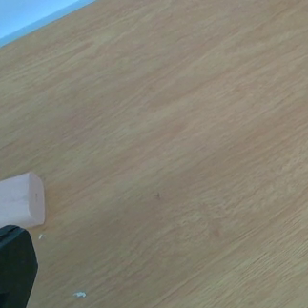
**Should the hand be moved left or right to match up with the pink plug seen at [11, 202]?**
left

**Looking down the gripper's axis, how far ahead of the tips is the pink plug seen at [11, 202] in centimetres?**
15.9

